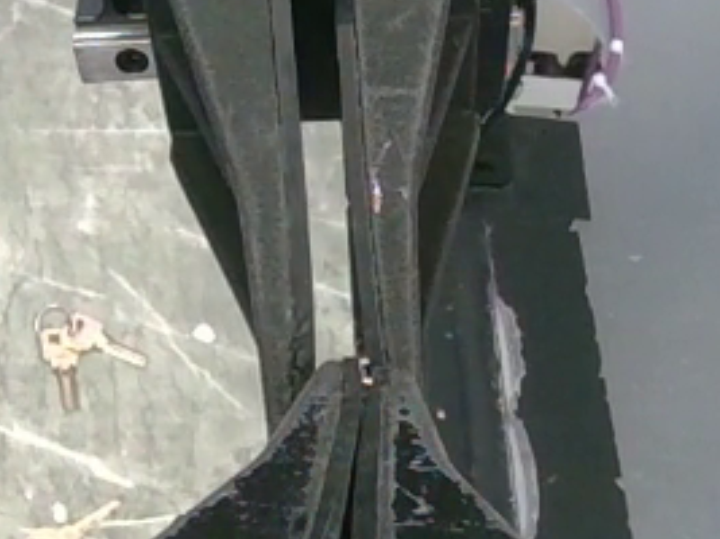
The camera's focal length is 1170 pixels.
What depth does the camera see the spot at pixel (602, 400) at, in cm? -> 57.8
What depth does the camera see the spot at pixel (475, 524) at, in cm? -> 9.3
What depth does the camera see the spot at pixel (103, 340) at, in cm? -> 55.1
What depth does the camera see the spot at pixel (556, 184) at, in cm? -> 63.9
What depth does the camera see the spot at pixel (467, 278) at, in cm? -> 59.9
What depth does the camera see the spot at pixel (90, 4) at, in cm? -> 21.0
